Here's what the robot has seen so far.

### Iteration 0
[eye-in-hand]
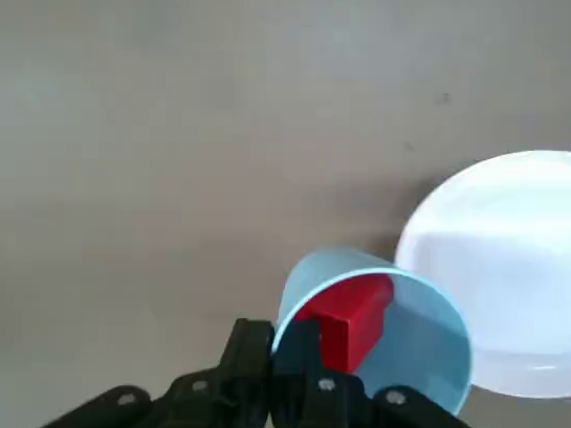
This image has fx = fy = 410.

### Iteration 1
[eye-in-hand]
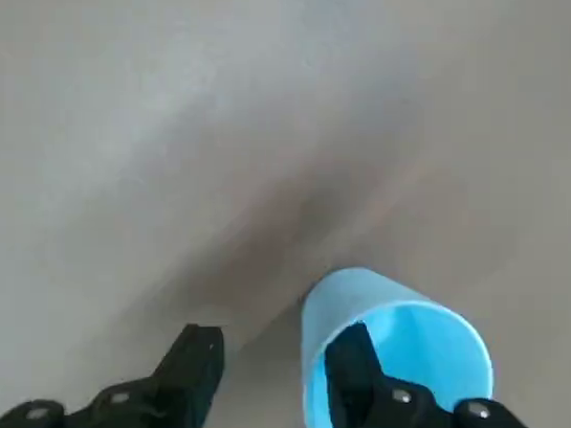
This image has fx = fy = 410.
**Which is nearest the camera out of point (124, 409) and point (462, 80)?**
Point (124, 409).

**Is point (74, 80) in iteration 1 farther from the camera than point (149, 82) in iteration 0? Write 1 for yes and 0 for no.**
0

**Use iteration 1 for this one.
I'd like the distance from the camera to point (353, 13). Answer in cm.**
20.7 centimetres.

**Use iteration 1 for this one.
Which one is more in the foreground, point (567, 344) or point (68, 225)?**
Point (68, 225).

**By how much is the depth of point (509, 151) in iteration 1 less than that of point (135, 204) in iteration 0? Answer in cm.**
15.2 centimetres.

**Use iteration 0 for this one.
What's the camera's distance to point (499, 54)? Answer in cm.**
26.1 centimetres.

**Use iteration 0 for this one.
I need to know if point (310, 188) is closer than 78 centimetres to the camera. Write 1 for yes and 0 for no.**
1

